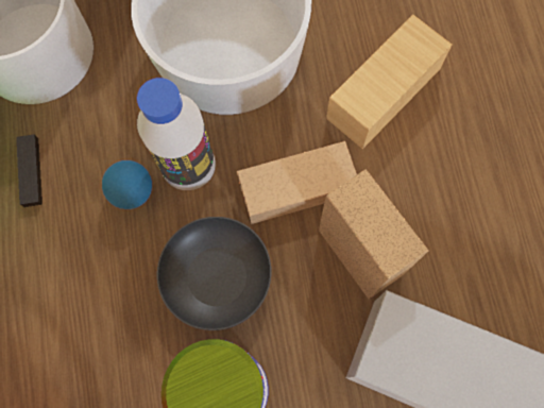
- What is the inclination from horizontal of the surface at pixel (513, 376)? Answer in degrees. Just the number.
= 0
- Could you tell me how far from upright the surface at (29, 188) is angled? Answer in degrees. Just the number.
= 90
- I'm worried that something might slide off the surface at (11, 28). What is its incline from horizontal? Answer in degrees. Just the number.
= 0
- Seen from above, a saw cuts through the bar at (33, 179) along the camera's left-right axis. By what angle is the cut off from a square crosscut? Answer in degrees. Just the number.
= 5
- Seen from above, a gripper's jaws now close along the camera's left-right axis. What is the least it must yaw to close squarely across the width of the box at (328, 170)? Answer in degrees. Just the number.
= 78
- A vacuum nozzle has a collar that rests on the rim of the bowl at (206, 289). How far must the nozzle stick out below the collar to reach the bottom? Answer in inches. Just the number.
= 0.9
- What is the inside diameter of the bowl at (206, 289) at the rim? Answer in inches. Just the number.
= 3.7
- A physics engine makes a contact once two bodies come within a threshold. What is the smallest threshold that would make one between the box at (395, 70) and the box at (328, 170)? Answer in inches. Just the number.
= 0.6
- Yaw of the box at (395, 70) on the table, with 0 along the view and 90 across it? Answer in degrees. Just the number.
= 48
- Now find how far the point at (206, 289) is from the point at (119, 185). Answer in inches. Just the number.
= 4.5
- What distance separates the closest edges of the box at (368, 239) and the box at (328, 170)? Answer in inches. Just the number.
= 0.4
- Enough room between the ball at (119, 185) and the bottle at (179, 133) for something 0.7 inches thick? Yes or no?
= No
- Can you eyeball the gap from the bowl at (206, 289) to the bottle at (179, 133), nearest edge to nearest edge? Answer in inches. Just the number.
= 1.4
